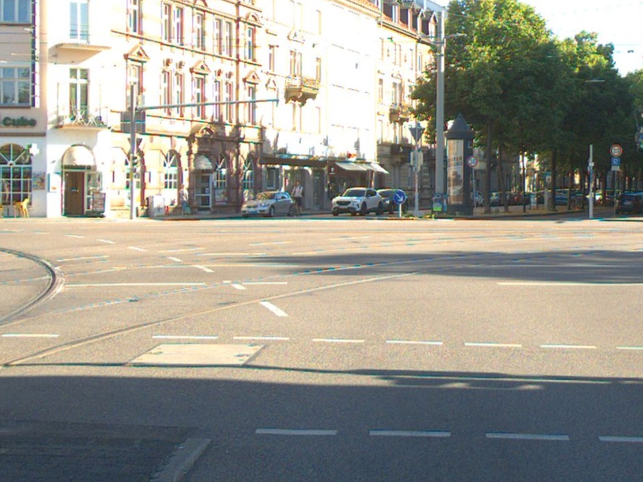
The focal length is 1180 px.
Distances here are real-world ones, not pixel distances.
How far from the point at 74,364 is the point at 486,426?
360 centimetres

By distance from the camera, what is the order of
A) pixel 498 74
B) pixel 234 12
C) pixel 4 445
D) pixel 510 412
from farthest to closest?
pixel 234 12, pixel 498 74, pixel 510 412, pixel 4 445

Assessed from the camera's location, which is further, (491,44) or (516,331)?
(491,44)

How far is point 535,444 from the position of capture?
22.5ft

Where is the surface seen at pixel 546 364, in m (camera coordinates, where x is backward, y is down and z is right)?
(-9.58, 0.97, 1.83)

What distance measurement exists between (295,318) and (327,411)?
4686mm

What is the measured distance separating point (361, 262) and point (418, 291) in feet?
16.5

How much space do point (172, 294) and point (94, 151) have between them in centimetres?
4583

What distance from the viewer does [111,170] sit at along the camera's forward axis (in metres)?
60.2

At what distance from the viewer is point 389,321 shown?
12.2 m

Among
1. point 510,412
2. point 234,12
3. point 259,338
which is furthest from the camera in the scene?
point 234,12

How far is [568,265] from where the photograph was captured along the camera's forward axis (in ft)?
64.8

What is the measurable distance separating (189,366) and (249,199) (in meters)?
66.9

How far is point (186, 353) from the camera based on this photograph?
996cm

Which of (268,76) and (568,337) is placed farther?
(268,76)

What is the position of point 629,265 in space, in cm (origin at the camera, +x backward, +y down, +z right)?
(-1959, 41, 519)

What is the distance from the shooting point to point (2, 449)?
658 cm

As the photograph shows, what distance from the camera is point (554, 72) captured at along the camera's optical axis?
68.1 meters

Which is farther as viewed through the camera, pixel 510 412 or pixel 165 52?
pixel 165 52

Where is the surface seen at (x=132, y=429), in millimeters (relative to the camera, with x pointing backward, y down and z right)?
(-7100, 1041, -1089)

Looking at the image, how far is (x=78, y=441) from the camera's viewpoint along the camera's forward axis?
682 centimetres

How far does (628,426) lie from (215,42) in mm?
65732

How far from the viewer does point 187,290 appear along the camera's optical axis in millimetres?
15617
